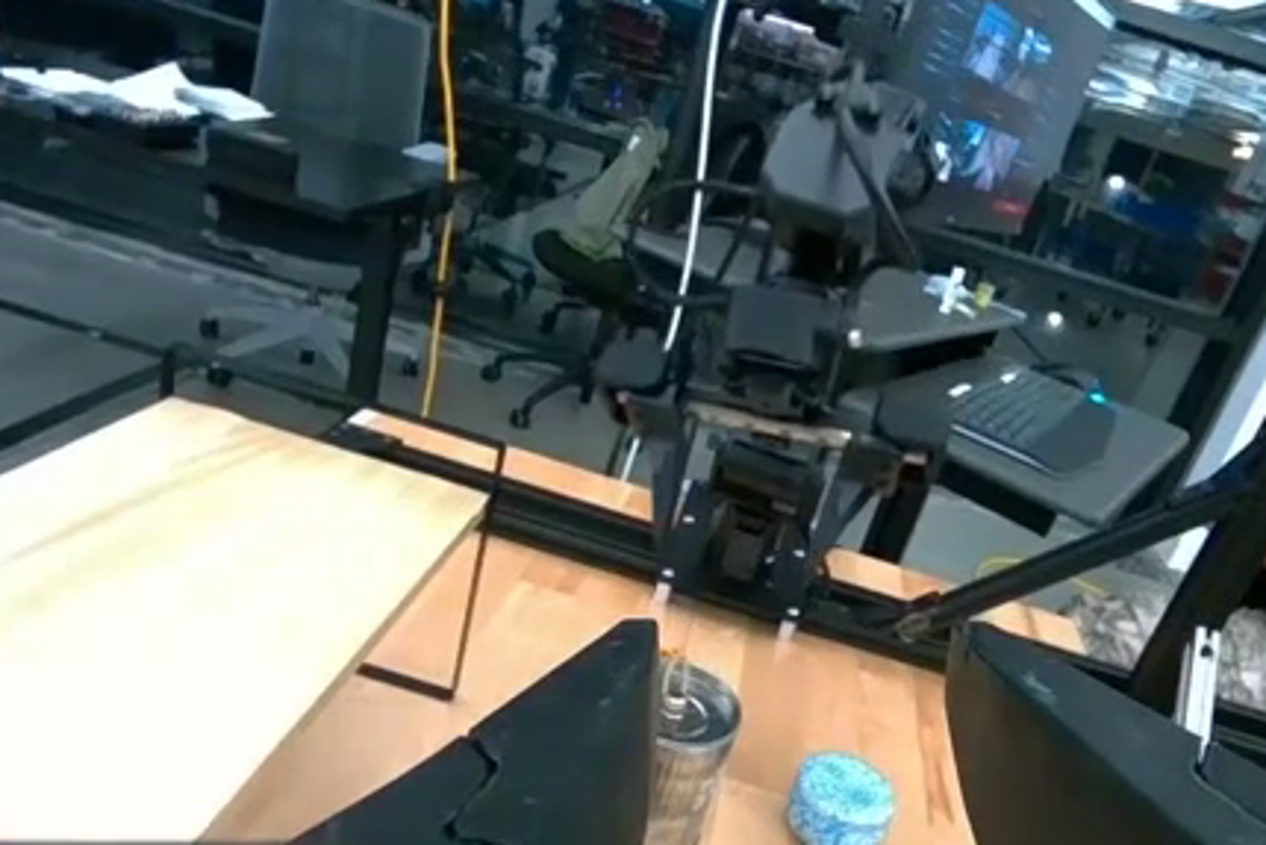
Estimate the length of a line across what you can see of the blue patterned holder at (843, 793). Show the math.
Actual span ≈ 5.8 cm
Edges: (796, 785), (885, 830)
Apparent span = √((885 - 796)² + (830 - 785)²) = 100 px
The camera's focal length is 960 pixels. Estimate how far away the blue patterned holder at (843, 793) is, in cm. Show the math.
Distance from the camera = focal length · actual span / apparent span = 960 · 5.8 / 100 = 55.7 cm
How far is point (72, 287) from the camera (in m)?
3.066
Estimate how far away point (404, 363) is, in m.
3.123
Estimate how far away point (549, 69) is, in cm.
348.1
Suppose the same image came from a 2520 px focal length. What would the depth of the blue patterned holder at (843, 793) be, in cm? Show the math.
Distance from the camera = focal length · actual span / apparent span = 2520 · 5.8 / 100 = 146.2 cm
